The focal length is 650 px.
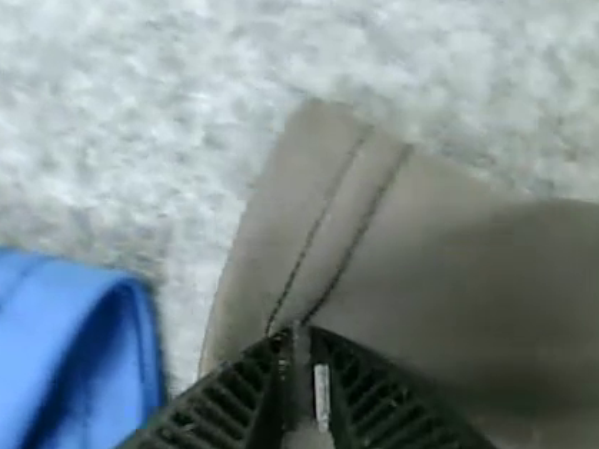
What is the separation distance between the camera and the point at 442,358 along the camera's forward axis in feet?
0.39

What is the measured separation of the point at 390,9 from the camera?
10.9 centimetres

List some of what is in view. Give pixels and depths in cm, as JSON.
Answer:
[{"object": "blue shirt", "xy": [10, 376], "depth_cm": 10.3}]

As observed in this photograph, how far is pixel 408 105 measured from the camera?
0.372ft

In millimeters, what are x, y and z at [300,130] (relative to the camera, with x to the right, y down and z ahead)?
(0, -16, 113)

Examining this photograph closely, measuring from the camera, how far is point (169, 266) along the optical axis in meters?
0.12

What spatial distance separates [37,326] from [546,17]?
97mm

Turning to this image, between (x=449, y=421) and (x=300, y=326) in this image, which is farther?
(x=300, y=326)

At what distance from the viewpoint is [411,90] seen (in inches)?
4.43

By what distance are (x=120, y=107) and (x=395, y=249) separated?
5.4 cm

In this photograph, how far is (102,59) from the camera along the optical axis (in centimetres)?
11.3

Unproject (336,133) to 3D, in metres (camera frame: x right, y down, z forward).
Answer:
(0.006, -0.016, 0.111)

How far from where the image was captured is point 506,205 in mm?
111

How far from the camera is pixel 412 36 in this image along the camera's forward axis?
110 mm

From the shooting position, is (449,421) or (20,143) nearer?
(449,421)

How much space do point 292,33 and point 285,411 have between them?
6.6cm

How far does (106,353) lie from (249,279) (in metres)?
0.03
